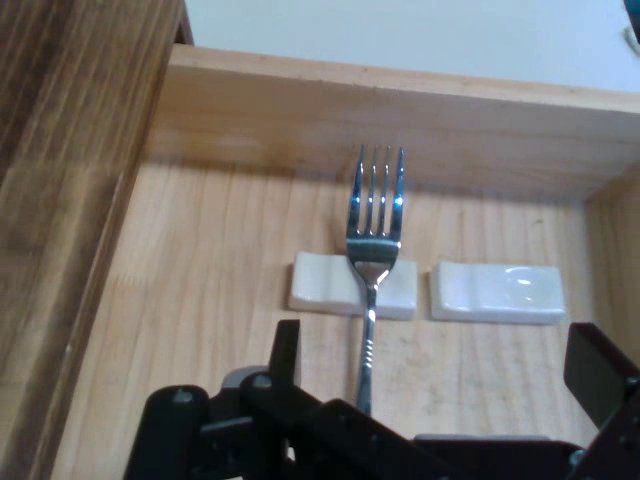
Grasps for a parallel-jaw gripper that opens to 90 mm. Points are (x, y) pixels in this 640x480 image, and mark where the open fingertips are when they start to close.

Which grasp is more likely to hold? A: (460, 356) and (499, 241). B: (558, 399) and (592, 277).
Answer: A

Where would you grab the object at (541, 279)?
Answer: [[487, 256], [497, 339]]

